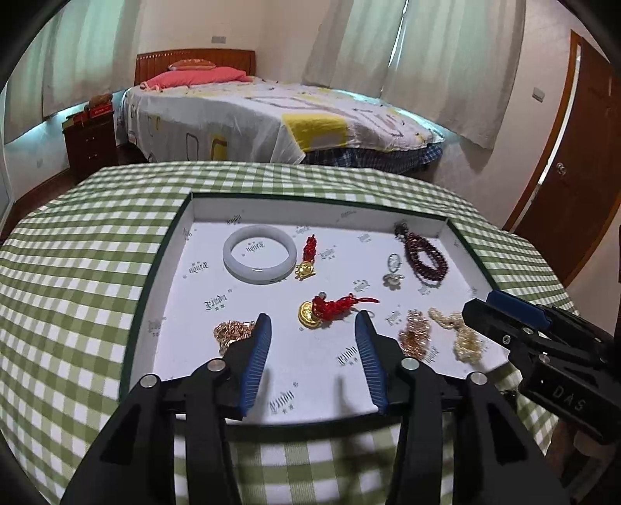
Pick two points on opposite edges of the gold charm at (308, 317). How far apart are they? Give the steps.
Physical span ≈ 2.1 cm
Edges: (301, 304), (314, 328)
Apparent span = √((314 - 301)² + (328 - 304)²) = 27 px
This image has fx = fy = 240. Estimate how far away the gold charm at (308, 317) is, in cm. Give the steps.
Depth = focal length · physical span / apparent span = 240 · 2.1 / 27 = 18.7 cm
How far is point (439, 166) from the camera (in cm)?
148.5
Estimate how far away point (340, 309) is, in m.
0.186
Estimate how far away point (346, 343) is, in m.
0.173
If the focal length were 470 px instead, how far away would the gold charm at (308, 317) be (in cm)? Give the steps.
Depth = focal length · physical span / apparent span = 470 · 2.1 / 27 = 36.6 cm
